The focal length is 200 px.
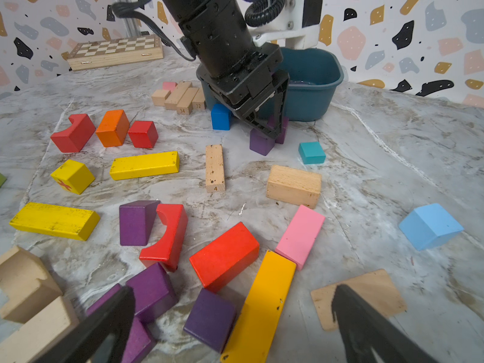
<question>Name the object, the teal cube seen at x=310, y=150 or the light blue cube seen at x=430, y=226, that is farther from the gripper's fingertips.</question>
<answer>teal cube</answer>
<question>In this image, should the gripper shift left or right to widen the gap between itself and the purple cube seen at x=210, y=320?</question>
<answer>right</answer>
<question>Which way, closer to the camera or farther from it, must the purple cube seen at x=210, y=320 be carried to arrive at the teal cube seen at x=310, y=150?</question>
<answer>farther</answer>
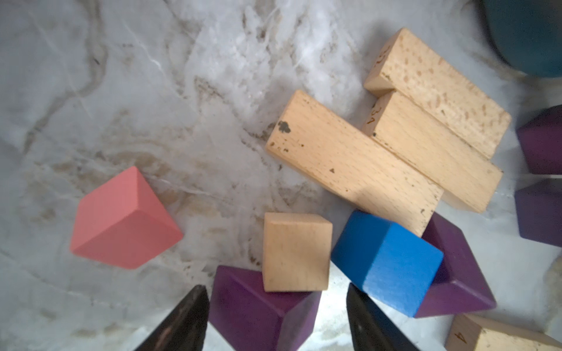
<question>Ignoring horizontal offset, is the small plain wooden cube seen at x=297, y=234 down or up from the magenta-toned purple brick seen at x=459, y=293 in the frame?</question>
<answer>up</answer>
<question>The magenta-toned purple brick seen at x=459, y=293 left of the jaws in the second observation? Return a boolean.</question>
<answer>false</answer>
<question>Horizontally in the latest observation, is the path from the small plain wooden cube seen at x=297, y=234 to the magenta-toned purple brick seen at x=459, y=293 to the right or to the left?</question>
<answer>right</answer>
